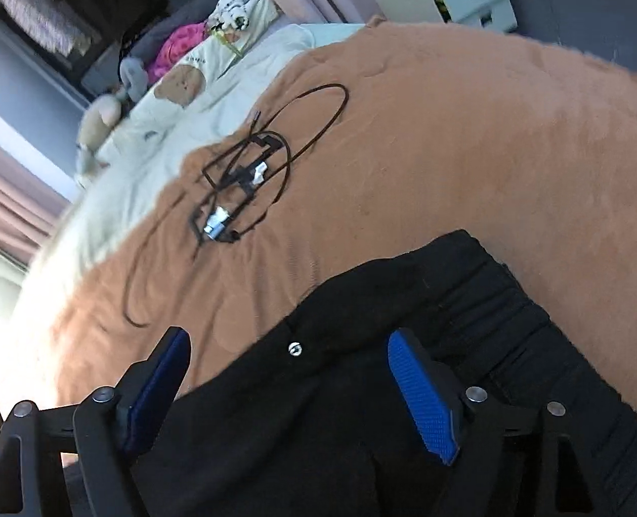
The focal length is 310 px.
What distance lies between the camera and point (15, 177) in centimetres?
86.0

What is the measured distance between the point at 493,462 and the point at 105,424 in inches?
3.35

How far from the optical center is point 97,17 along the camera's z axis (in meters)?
0.85

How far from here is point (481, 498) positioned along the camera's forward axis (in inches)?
1.68

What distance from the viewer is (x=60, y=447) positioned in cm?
5.1

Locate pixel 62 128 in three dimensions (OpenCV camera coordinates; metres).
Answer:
(-1.098, -0.572, 0.999)

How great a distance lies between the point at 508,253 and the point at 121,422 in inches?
8.63

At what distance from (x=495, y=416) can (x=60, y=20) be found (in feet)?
5.66

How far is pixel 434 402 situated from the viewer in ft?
0.25

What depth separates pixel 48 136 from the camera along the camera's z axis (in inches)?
35.74

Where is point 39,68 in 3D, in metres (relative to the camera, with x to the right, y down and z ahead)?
(-1.363, -0.959, 0.938)

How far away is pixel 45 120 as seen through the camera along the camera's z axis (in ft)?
2.99

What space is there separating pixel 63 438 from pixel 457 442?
9.3cm

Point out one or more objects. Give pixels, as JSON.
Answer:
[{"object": "small silver snap", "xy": [293, 349]}, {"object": "orange fleece blanket", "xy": [470, 136]}, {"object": "cream quilt", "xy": [202, 110]}]

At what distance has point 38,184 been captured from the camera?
944mm
